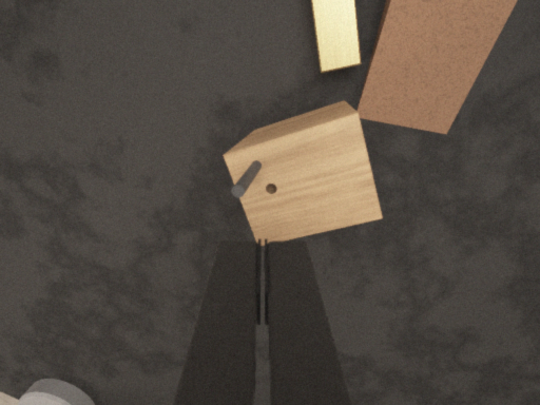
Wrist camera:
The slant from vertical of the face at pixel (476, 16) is 73 deg.
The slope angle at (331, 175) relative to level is 0 deg.
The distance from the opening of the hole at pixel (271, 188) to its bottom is 1 cm.
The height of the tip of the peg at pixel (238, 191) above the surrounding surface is 4 cm.
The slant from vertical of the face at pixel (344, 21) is 90 deg.
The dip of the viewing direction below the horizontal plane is 67 deg.
